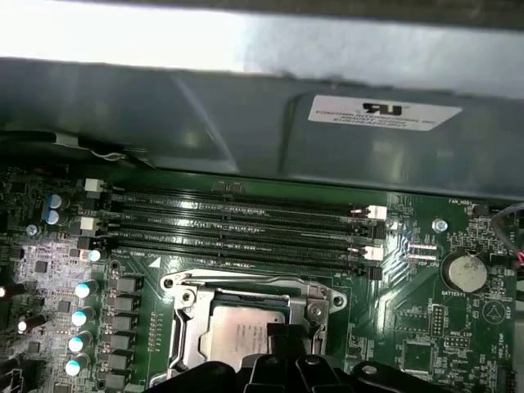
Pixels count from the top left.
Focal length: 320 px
the round coin battery aperture needed - 0.9 in
camera-to-cpu cover distance - 6.7 in
